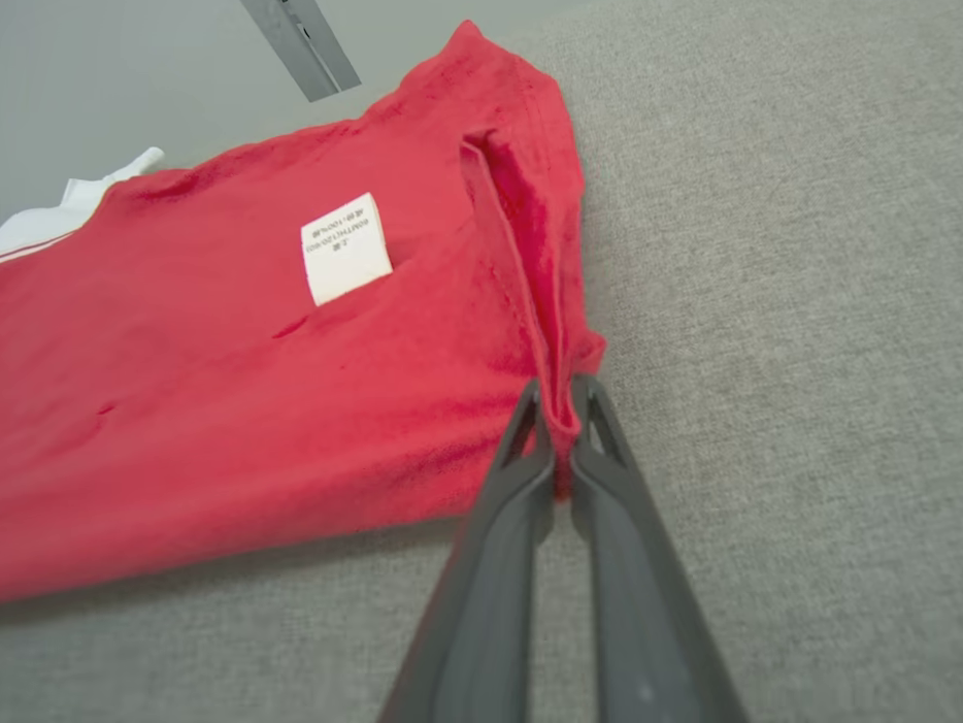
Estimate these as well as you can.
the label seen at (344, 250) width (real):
2.5 centimeters
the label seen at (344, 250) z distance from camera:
15.0 centimeters
